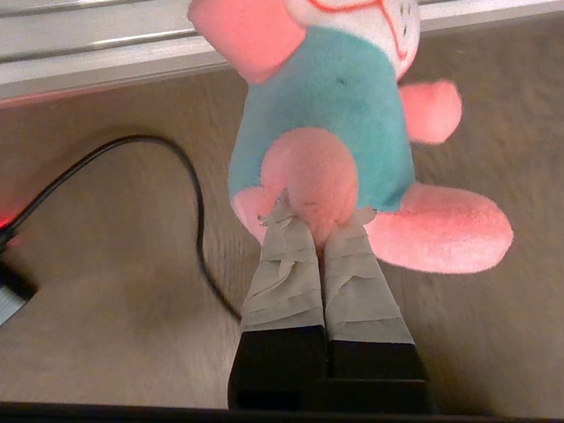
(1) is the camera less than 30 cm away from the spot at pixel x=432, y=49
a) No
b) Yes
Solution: a
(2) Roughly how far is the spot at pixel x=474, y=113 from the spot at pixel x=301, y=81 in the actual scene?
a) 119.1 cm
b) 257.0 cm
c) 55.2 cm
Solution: c
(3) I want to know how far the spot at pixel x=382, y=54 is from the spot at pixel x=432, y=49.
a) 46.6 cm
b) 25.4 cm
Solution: a
